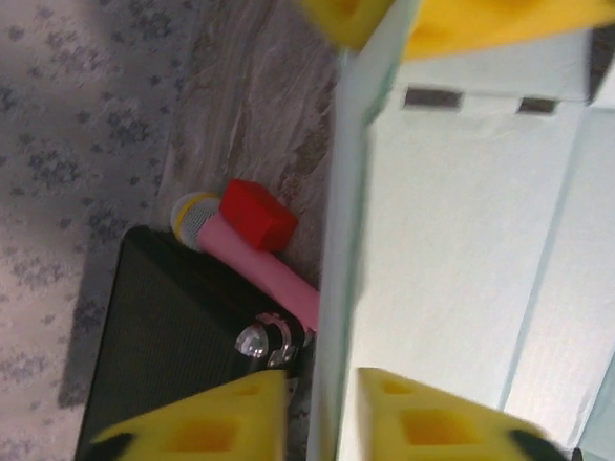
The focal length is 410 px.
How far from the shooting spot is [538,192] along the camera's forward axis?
5.81 inches

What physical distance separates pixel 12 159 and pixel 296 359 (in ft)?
1.098

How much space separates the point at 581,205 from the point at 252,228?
21.8 centimetres

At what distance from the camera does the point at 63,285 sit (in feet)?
1.533

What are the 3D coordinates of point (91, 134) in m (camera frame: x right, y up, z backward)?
(-0.227, 0.101, -0.435)

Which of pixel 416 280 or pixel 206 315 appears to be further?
pixel 206 315

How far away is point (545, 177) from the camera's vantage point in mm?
145

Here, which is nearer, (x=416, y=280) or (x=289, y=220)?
(x=416, y=280)

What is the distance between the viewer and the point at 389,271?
0.534 ft

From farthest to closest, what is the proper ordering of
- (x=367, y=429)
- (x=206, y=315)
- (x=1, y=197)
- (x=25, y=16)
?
(x=1, y=197) → (x=25, y=16) → (x=206, y=315) → (x=367, y=429)

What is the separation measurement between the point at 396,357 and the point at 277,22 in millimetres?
298

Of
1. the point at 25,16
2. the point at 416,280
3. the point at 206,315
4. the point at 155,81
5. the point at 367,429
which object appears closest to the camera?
the point at 367,429

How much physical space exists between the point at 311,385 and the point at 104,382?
217mm

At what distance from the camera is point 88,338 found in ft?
1.674

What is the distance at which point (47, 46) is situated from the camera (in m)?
0.384

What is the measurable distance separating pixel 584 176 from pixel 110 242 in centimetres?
48.0

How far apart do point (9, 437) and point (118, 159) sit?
355mm

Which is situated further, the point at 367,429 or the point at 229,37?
the point at 229,37

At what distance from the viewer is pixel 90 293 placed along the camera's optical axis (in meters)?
0.493

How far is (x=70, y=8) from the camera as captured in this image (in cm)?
38.7

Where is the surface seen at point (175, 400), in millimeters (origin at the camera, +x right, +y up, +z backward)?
(-99, -128, -307)

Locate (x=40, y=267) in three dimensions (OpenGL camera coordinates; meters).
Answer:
(-0.289, -0.040, -0.444)

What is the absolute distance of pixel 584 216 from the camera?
15.0 cm
